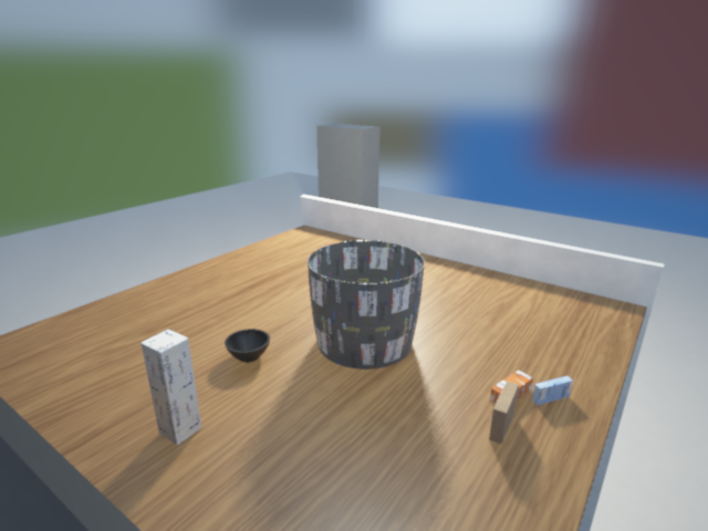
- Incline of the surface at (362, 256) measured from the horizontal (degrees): 88
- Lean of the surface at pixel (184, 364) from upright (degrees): 0
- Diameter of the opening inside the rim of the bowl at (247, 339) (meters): 0.079
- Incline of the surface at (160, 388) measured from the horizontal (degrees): 90
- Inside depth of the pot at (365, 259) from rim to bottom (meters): 0.185
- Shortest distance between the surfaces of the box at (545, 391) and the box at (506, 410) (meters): 0.052
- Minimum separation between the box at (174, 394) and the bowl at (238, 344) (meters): 0.147
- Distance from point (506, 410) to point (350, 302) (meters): 0.309
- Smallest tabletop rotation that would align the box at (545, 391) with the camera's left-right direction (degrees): 20
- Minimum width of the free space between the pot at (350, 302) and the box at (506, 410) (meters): 0.205
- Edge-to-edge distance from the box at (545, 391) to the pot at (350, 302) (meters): 0.239
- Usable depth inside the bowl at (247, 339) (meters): 0.035
